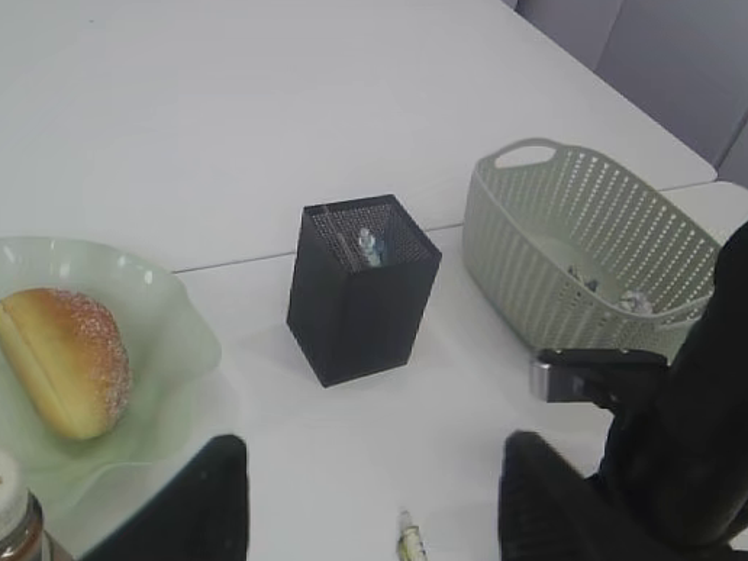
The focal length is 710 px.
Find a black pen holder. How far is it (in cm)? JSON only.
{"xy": [366, 268], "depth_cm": 43.9}
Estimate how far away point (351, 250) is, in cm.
45.2
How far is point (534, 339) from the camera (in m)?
0.558
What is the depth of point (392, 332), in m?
0.497
